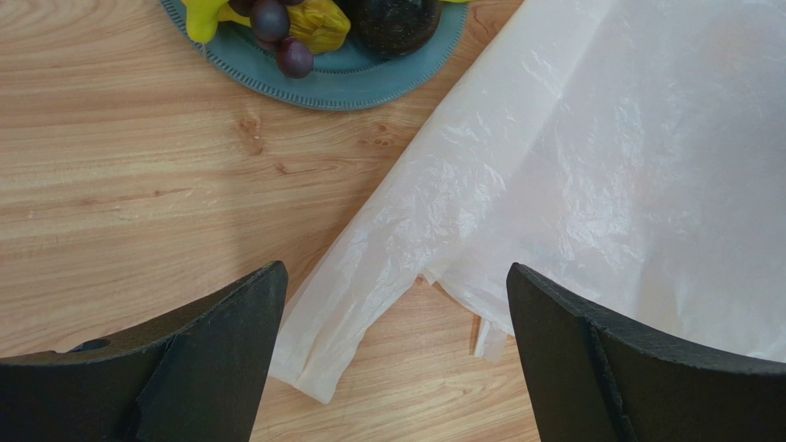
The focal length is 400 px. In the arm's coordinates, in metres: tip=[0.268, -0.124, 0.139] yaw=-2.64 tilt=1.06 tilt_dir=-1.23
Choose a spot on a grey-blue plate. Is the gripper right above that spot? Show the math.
Grey-blue plate: pixel (353, 81)
Going straight down, the gripper lands at: (350, 281)
Gap right in the image ~ -0.002 m
Gap up in the image ~ 0.135 m
Image right, in the arm's axes = (cos(yaw), sin(yaw)) = (cos(-2.64), sin(-2.64)) = (-0.877, -0.481)
Image up, in the arm's axes = (-sin(yaw), cos(yaw)) = (0.481, -0.877)
Move = gap right * image right + gap up * image up = -0.002 * (-0.877, -0.481) + 0.135 * (0.481, -0.877) = (0.067, -0.117) m
Goal = tip + move = (0.268, -0.124) + (0.067, -0.117) = (0.335, -0.241) m
Length of the move = sqrt(0.067**2 + (-0.117)**2) = 0.135 m
Lined up (within 0.02 m)? 0.135 >= 0.02, so no
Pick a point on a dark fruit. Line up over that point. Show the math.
Dark fruit: pixel (293, 56)
Going straight down, the gripper lands at: (350, 281)
Gap right in the image ~ -0.043 m
Gap up in the image ~ 0.122 m
Image right, in the arm's axes = (cos(yaw), sin(yaw)) = (cos(-2.64), sin(-2.64)) = (-0.877, -0.481)
Image up, in the arm's axes = (-sin(yaw), cos(yaw)) = (0.481, -0.877)
Move = gap right * image right + gap up * image up = -0.043 * (-0.877, -0.481) + 0.122 * (0.481, -0.877) = (0.096, -0.086) m
Goal = tip + move = (0.268, -0.124) + (0.096, -0.086) = (0.364, -0.210) m
Length of the move = sqrt(0.096**2 + (-0.086)**2) = 0.129 m
Lined up before the move (within 0.02 m)? 0.129 >= 0.02, so no
